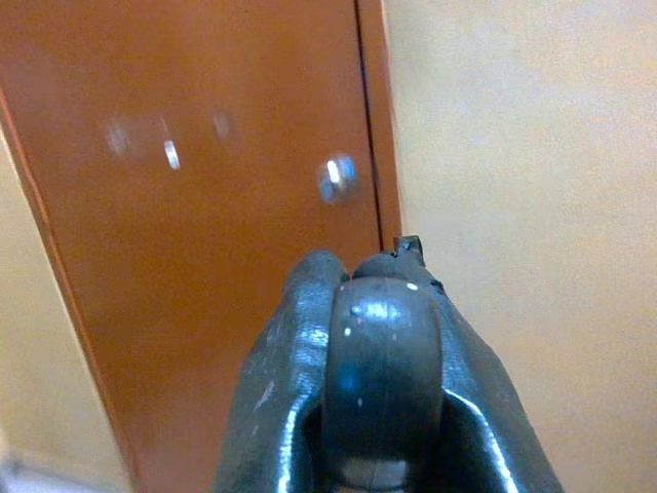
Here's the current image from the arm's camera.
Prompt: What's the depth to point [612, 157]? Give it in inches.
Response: 21.0 inches

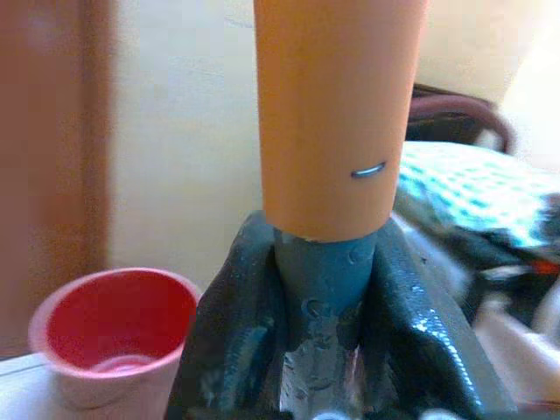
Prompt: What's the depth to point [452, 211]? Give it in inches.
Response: 26.4 inches

